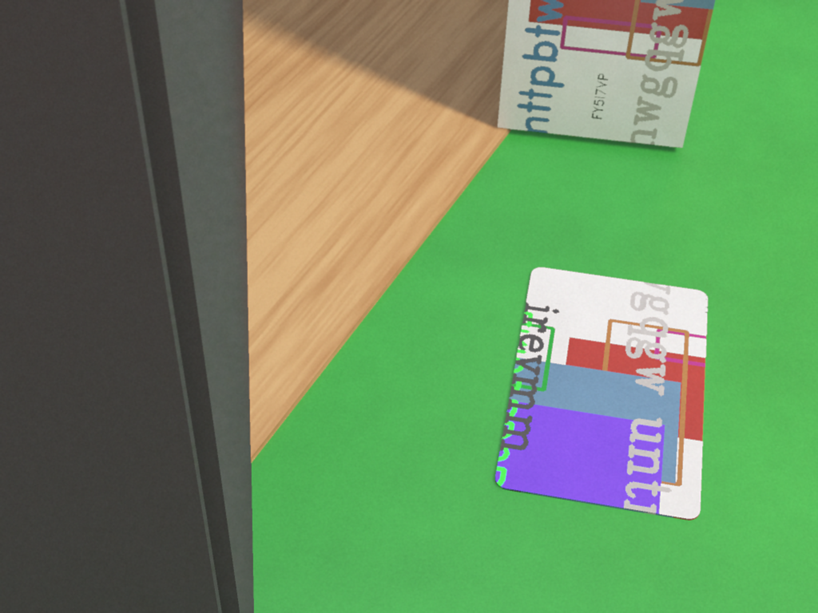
the point at 1,537 camera range = 0.22 m
the card at 608,395 depth value = 0.36 m
additional distance the point at 698,308 beyond the point at 129,585 = 0.15 m
the point at 1,461 depth estimate = 0.20 m
further back: the point at 811,9 or the point at 196,265 = The point at 811,9
point-to-point distance the point at 196,265–the card at 608,395 = 0.19 m
measured distance the point at 1,461 to the point at 129,585 = 0.04 m
sensor-to-point at 155,468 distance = 0.21 m
